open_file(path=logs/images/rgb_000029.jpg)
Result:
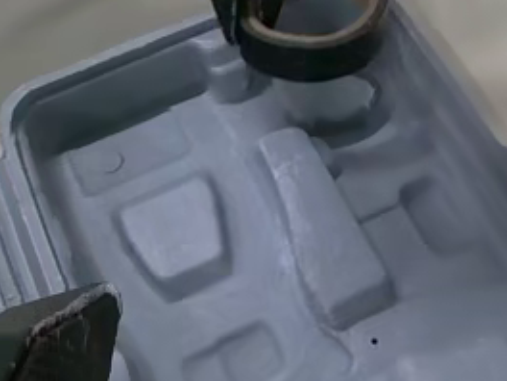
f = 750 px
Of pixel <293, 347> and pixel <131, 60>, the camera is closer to pixel <293, 347>.
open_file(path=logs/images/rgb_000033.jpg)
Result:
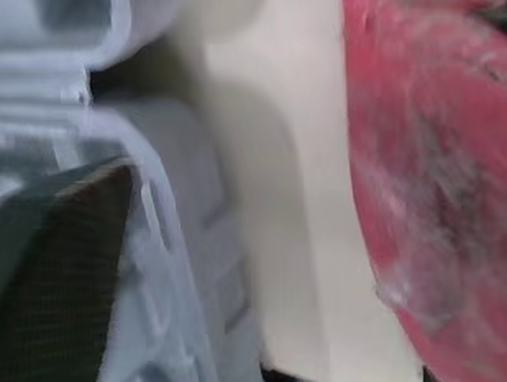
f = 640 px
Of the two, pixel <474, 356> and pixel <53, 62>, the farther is pixel <53, 62>.
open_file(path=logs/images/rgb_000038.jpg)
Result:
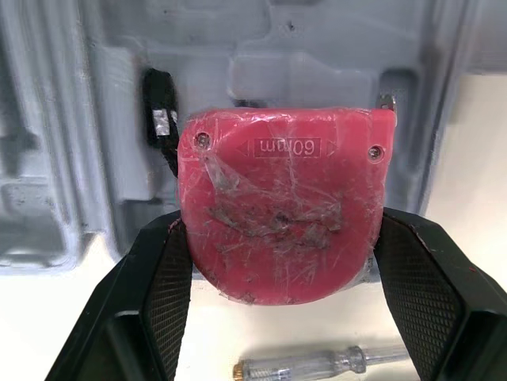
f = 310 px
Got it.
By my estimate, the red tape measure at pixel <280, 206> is 3.2 inches from the camera.
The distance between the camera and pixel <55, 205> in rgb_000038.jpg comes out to 4.2 inches.
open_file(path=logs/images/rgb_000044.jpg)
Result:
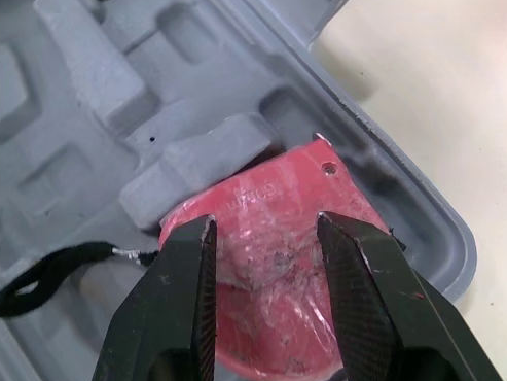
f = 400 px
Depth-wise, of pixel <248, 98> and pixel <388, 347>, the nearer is pixel <388, 347>.
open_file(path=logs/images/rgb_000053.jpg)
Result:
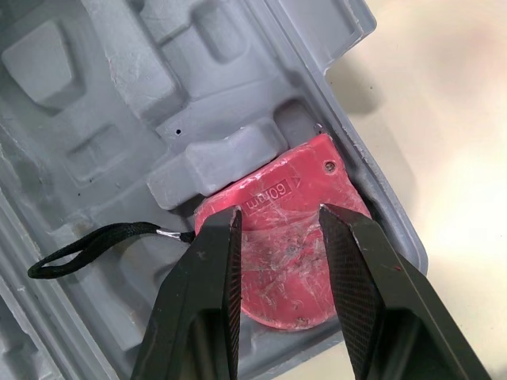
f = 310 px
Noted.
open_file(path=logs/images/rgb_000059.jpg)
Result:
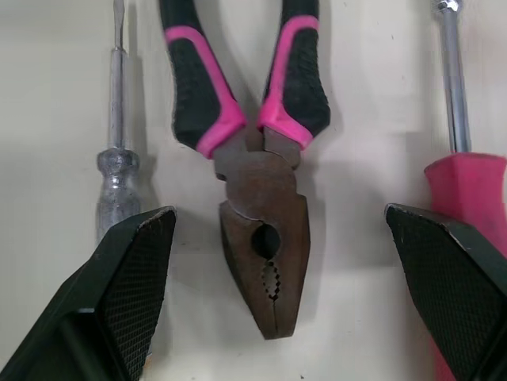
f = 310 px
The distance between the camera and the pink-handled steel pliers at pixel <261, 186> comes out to 3.4 inches.
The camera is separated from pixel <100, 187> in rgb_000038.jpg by 4.2 inches.
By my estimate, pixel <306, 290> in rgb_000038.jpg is 3.5 inches from the camera.
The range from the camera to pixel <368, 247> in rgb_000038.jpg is 3.4 inches.
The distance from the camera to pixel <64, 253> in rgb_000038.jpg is 4.4 inches.
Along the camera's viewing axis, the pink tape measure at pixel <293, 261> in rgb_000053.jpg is 3.9 inches out.
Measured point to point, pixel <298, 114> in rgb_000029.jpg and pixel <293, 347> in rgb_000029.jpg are 2.7 inches apart.
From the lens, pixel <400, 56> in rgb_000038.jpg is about 4.0 inches away.
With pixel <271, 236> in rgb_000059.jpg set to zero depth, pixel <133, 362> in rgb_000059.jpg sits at -0.9 inches.
